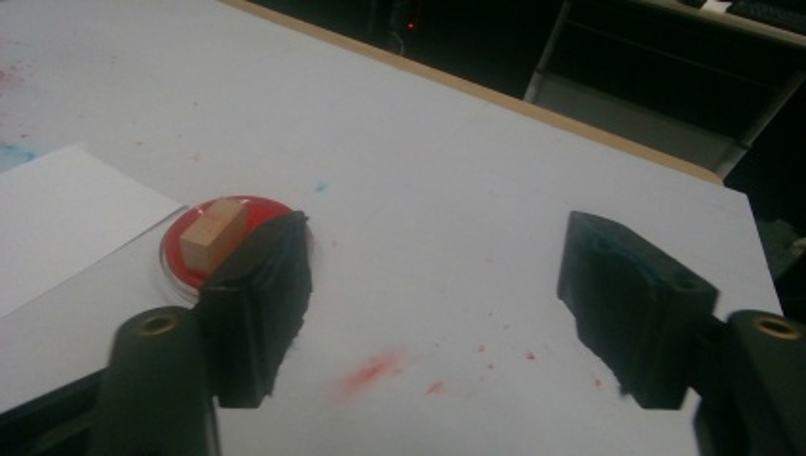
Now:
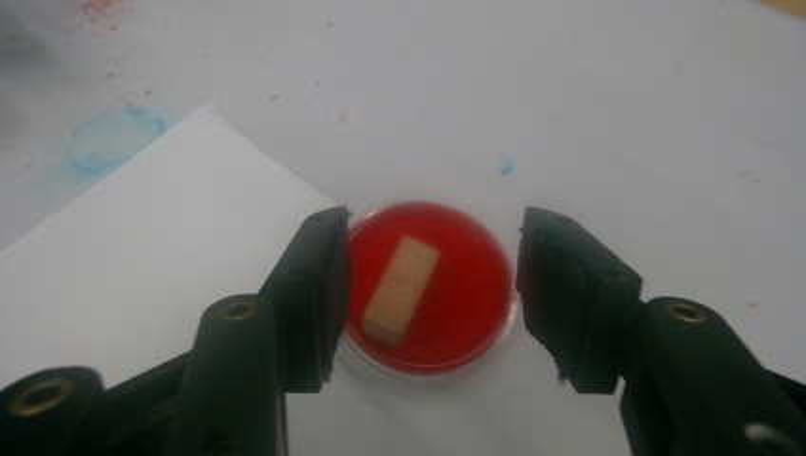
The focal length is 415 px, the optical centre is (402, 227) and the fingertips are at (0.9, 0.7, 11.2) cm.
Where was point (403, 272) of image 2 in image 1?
[216, 213]
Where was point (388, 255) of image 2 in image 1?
[207, 207]
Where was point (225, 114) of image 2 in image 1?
[93, 151]
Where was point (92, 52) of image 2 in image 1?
out of view
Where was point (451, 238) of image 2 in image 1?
[264, 209]
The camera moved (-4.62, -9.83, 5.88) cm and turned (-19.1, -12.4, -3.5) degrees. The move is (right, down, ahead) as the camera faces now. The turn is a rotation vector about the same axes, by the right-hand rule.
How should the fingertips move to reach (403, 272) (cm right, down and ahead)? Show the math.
In image 1: (216, 213)
Lens distortion: small
With the camera's turn undone = (216, 213) rotated by (19.1, 12.4, 3.5) degrees = (313, 64)
Shift in y = 64 − 272 = -208 px
Pixels from centre = 64 − 227 = -163 px
Depth = (focal length × move down − pixels from centre × move ahead) / shift = (415 × (-9.83) − (-163) × 5.88) / (-208) = (-4079.45 − (-958.44)) / (-208) = -3121.01 / (-208) = 15.0 cm
Right of the camera = (x − centre x) × depth / focal length = (403 − 402) × 15.0 / 415 = 0.0 cm
Down from the camera = (y − centre y) × depth / focal length = (272 − 227) × 15.0 / 415 = 1.6 cm
Offset = (right, down, depth) − fingertips = (0.0, 1.6, 15.0) − (0.9, 0.7, 11.2) = (-0.9, 0.9, 3.8) cm
Would the fingertips close on that exact spot? no
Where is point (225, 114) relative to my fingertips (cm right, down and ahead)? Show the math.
In image 1: (93, 151)
Lens distortion: small
With the camera's turn undone = (93, 151) rotated by (19.1, 12.4, 3.5) degrees = (196, -4)
Shift in y = -4 − 114 = -118 px
Pixels from centre = -4 − 227 = -231 px
Depth = (focal length × move down − pixels from centre × move ahead) / shift = (415 × (-9.83) − (-231) × 5.88) / (-118) = (-4079.45 − (-1358.28)) / (-118) = -2721.17 / (-118) = 23.1 cm
Right of the camera = (x − centre x) × depth / focal length = (225 − 402) × 23.1 / 415 = -9.9 cm
Down from the camera = (y − centre y) × depth / focal length = (114 − 227) × 23.1 / 415 = -6.3 cm
Offset = (right, down, depth) − fingertips = (-9.9, -6.3, 23.1) − (0.9, 0.7, 11.2) = (-10.8, -7.0, 11.9) cm
Would the fingertips close on that exact spot? no
